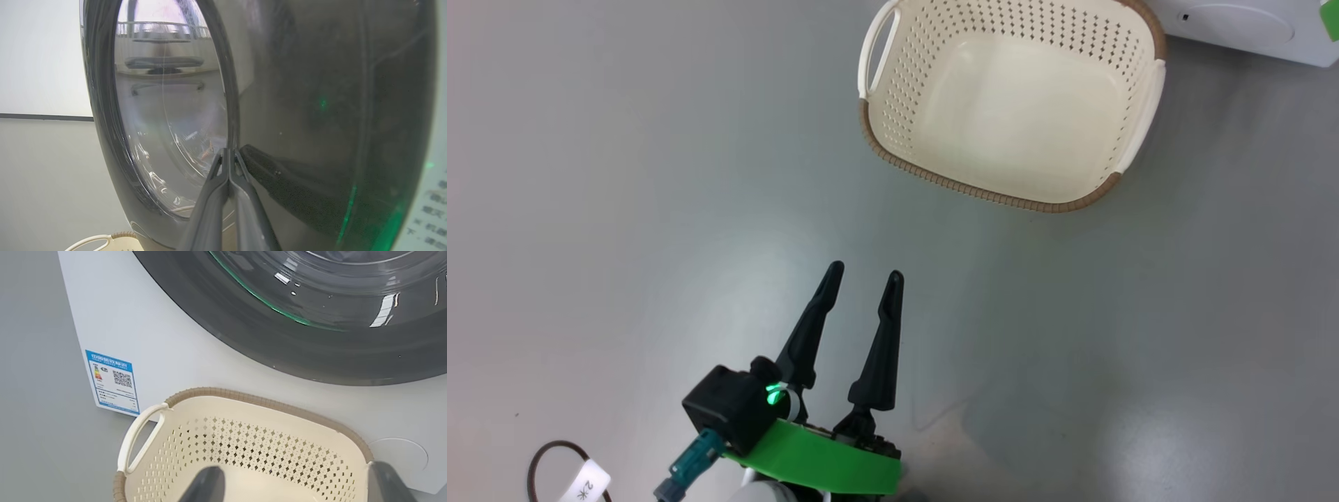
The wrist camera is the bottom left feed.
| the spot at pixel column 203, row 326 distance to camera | 0.415 meters. |
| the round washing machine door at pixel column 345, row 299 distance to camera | 0.373 meters. |
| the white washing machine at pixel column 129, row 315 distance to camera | 0.479 meters. |
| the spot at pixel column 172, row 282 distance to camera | 0.396 meters. |
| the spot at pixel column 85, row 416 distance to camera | 0.629 meters. |
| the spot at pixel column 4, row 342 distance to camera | 0.740 meters. |
